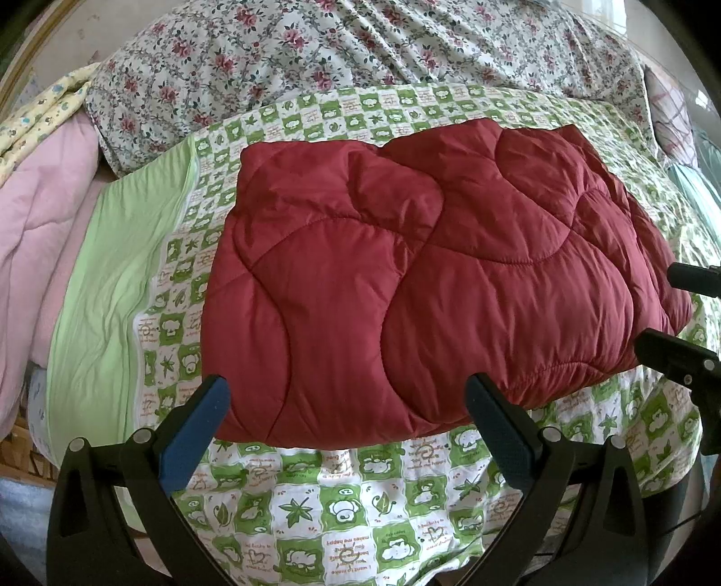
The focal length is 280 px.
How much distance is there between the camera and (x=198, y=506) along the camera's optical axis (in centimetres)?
18.5

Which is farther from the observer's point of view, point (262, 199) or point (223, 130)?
point (223, 130)

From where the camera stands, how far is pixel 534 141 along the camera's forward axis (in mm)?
221

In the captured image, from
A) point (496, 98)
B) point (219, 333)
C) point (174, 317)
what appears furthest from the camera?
point (496, 98)

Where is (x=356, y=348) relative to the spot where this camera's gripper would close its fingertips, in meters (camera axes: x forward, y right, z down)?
(0.039, 0.006, -0.002)

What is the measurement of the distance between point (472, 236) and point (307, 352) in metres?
0.141

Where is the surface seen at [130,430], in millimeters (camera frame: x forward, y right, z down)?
(241, -275, 172)

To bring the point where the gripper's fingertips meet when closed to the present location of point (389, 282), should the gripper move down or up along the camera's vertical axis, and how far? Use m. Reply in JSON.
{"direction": "up", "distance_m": 0.043}

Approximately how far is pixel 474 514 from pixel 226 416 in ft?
0.783

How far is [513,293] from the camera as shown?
155 mm

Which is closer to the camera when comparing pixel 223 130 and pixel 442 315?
pixel 442 315

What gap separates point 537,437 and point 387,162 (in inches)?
10.53

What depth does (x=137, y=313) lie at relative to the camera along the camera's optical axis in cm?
30.8

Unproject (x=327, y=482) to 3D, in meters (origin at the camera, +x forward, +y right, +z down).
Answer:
(0.205, -0.018, 0.166)

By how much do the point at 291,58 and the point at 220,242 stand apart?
43.6cm

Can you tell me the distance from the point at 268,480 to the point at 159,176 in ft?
2.131

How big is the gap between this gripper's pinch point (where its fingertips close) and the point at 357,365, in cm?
3.7

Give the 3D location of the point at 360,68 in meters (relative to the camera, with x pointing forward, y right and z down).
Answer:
(0.433, 0.026, -0.465)

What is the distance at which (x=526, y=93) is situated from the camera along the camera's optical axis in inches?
17.03

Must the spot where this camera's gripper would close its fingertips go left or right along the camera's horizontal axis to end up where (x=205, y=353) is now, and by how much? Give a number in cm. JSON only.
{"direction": "left", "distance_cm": 11.0}

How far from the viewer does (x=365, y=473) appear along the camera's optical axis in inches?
8.56

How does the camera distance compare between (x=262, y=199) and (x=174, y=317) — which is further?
(x=174, y=317)

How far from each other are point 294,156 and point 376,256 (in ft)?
0.494

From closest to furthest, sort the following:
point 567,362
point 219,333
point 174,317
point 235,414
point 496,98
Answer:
point 567,362, point 235,414, point 219,333, point 174,317, point 496,98

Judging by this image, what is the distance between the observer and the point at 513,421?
0.231 ft

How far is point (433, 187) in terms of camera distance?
0.736ft

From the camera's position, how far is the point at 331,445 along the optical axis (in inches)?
6.87
